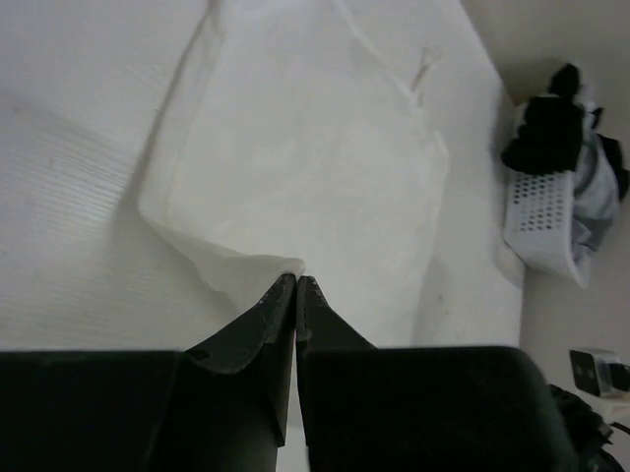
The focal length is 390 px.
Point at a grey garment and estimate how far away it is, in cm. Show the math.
Location: (596, 204)
Edge pixels: (593, 252), (599, 139)
Apparent size = √((599 − 593)² + (252 − 139)²) = 113 px
Real size ≈ 21.1 cm
Depth = focal length × real size / apparent size = 390 × 21.1 / 113 = 72.8 cm
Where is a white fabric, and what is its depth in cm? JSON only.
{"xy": [296, 154], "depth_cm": 30.3}
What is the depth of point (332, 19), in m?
0.34
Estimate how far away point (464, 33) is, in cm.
56.0
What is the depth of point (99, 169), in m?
0.20
